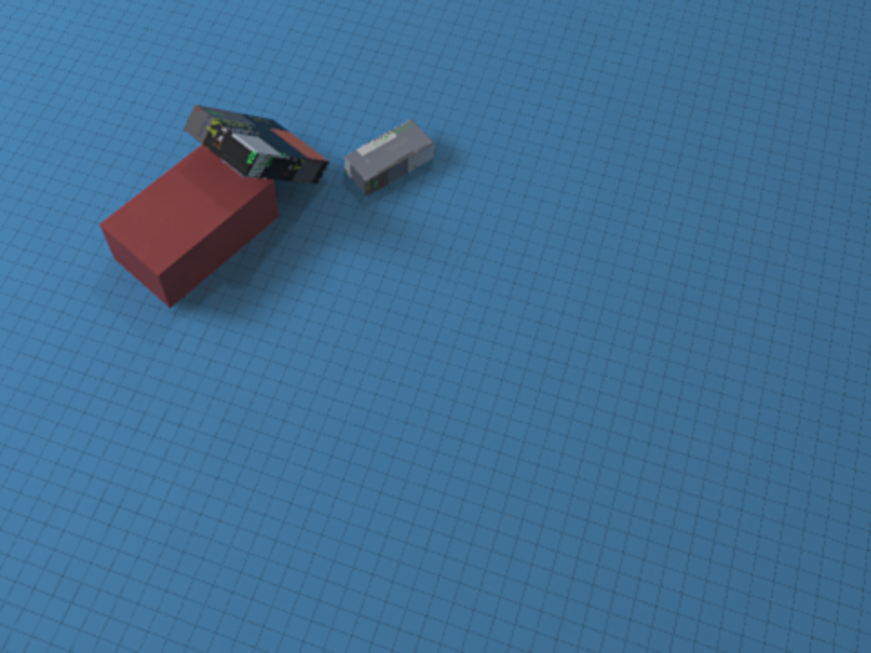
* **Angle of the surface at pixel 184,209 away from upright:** 90°
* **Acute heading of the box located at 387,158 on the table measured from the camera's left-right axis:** 37°
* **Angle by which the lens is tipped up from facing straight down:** 29°
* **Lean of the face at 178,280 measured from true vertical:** 0°
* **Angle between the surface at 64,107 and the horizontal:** 0°
